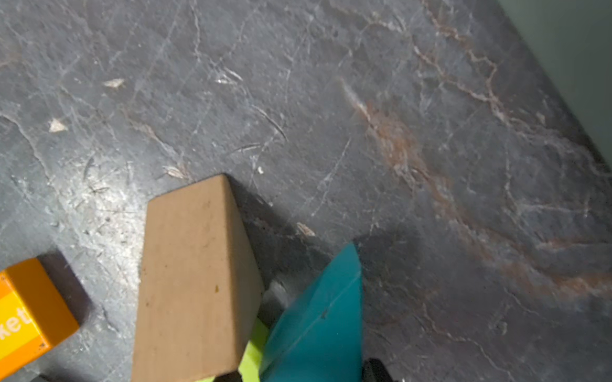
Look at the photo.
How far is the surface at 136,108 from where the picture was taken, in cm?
11.6 cm
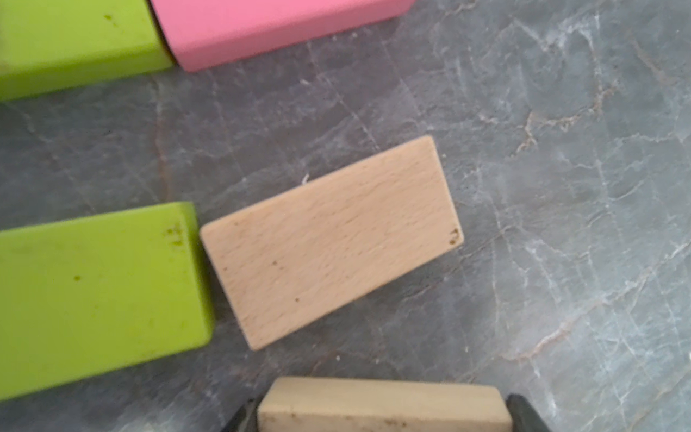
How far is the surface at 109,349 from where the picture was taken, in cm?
8.0 cm
